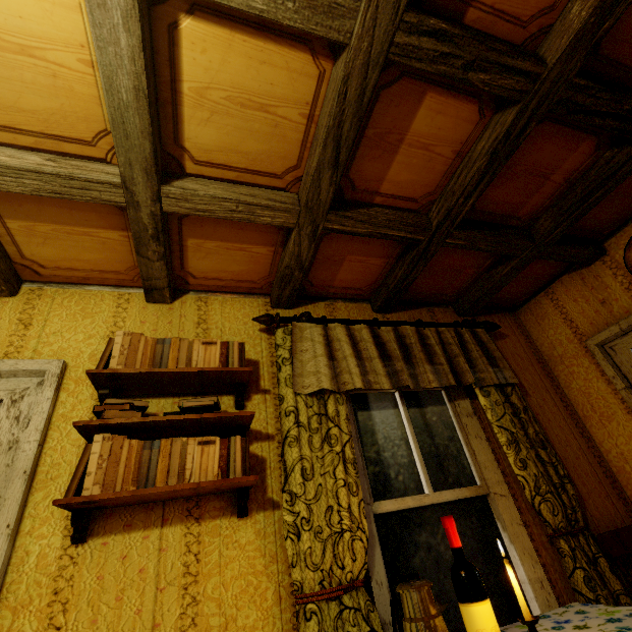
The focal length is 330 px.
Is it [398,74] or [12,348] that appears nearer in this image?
[398,74]

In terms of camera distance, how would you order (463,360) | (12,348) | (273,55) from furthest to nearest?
(463,360), (12,348), (273,55)

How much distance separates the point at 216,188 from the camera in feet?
5.33

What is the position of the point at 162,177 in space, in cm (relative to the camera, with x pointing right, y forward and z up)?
(-73, 156, 66)

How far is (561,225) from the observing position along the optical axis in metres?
2.16

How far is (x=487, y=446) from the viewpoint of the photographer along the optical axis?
222 cm

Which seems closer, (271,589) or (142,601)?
(142,601)

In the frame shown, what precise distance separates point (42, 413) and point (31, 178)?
1.09 metres

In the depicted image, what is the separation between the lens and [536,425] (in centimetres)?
227

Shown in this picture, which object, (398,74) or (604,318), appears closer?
(398,74)

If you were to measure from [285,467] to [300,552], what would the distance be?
0.36 meters

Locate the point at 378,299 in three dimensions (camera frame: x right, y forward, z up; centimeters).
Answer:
(50, 262, 13)

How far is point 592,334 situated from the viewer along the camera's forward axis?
260 centimetres

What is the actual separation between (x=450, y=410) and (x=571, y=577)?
1041 mm

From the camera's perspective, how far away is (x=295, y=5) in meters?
1.08

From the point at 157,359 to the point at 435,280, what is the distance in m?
2.11

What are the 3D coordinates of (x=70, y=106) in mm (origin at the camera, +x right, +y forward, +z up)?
(-980, 1306, 837)

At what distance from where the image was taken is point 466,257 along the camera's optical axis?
2485 mm

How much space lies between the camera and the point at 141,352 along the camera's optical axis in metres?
1.71

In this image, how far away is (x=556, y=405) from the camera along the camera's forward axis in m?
2.66

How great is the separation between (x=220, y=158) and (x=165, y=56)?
1.37ft

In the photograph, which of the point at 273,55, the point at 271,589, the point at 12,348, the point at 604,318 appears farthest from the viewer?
the point at 604,318

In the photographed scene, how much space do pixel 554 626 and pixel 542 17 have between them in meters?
2.56
